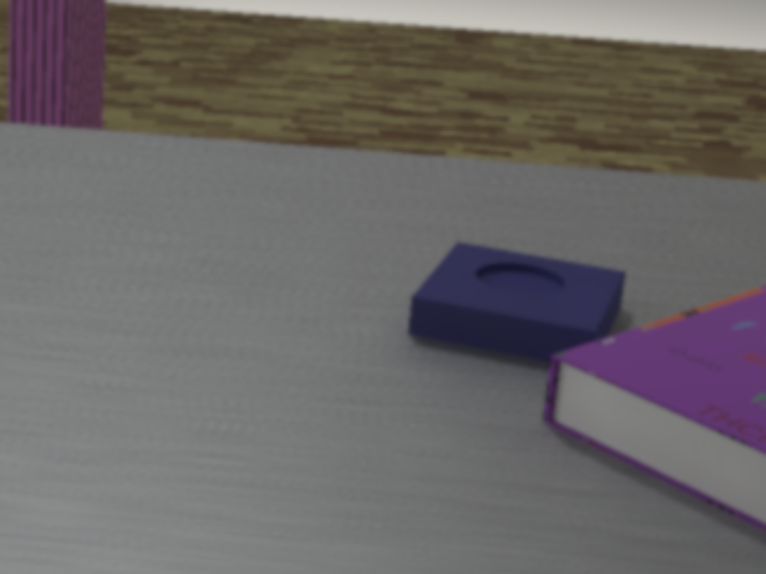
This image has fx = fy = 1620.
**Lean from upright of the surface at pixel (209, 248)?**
Approximately 90 degrees

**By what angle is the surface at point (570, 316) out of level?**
Approximately 2 degrees

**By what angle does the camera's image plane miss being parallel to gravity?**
Approximately 21 degrees

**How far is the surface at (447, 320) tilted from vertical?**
Approximately 0 degrees

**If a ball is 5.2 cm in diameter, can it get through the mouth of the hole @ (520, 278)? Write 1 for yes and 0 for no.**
0

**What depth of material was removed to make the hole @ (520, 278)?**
Approximately 0.3 cm

